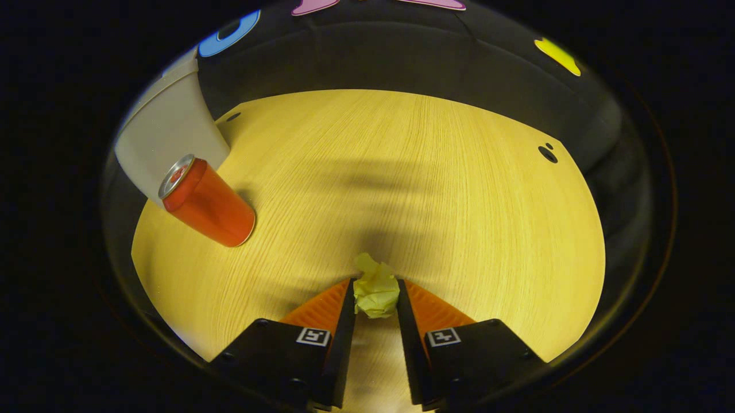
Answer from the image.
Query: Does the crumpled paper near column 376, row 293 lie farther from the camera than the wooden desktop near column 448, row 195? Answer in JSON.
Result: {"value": false}
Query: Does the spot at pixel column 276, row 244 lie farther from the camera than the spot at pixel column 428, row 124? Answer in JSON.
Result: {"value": false}
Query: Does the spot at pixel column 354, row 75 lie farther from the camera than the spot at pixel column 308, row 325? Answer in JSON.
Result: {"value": true}
